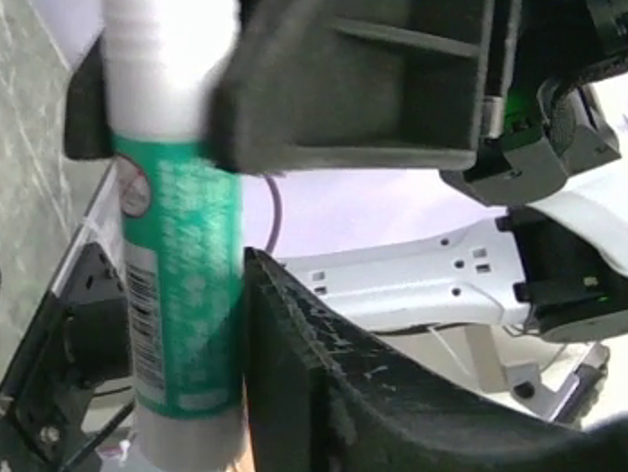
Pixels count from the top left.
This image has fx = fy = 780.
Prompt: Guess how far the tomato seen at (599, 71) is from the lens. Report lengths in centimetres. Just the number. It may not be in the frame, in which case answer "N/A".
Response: N/A

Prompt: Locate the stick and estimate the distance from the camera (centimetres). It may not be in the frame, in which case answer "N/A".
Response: (179, 238), 11.5 centimeters

